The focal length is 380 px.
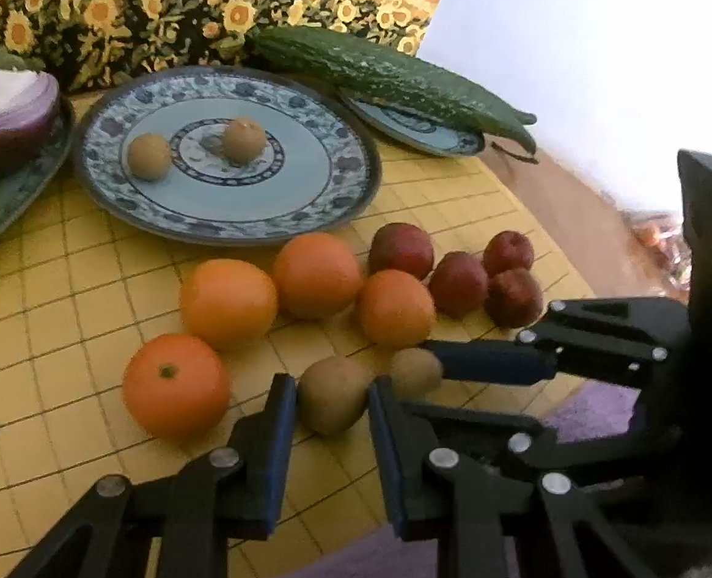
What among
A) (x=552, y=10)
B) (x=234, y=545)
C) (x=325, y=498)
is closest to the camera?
(x=234, y=545)

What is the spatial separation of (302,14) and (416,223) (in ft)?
0.703

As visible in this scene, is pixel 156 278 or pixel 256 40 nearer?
pixel 156 278

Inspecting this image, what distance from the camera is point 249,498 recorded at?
0.223 feet

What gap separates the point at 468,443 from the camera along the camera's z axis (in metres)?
0.115

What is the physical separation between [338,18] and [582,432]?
367 millimetres

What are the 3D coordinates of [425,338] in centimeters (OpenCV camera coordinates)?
(2.9, 2.1, 15.2)

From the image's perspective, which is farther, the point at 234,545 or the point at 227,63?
the point at 227,63

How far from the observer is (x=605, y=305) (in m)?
0.149

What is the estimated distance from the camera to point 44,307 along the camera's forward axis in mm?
111

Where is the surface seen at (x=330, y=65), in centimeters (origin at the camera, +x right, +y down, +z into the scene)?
(-1.5, -16.2, 23.6)

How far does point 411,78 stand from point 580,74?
0.269 m

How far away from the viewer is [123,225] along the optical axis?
147 mm

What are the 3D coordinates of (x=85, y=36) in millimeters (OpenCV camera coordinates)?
(-183, -178, 163)

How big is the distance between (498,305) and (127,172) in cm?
20.2

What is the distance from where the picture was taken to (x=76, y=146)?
0.448 feet

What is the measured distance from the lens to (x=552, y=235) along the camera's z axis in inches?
11.73

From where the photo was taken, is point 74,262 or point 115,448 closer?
point 115,448

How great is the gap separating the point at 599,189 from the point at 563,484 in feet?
1.730

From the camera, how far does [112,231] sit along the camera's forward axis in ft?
0.467

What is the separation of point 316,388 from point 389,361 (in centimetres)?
5.2

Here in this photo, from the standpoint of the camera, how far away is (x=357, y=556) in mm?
104

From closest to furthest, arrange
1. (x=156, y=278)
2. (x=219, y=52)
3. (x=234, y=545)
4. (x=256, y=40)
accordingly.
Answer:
1. (x=234, y=545)
2. (x=156, y=278)
3. (x=256, y=40)
4. (x=219, y=52)
